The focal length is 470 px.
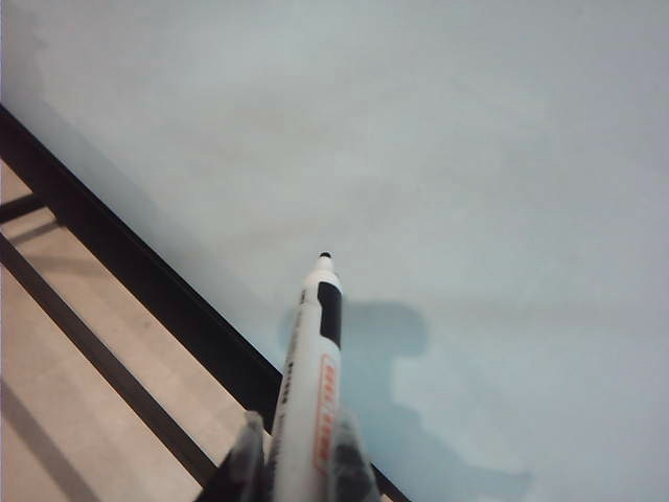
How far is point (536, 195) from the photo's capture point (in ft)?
0.547

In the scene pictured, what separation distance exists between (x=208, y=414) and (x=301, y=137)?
70.2cm

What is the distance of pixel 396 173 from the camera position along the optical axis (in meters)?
0.202

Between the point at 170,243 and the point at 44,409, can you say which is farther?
the point at 44,409

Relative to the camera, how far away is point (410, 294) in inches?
9.03

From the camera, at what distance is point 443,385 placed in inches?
9.55

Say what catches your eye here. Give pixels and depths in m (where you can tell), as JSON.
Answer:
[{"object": "pen", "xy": [313, 356]}, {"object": "whiteboard", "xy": [470, 157], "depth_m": 0.177}]

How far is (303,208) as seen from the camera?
9.94 inches

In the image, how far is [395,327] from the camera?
247 millimetres

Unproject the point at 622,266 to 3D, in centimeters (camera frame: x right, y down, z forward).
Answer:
(9.4, 0.6, 15.9)

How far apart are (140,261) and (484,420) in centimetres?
30.0

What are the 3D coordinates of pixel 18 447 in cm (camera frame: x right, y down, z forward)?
(-60.8, 37.3, 89.5)

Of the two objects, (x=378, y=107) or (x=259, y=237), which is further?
(x=259, y=237)

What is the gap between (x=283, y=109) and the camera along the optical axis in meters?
0.229

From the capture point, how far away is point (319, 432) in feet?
0.309

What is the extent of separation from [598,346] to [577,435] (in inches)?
1.94

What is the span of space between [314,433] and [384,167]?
13.4cm
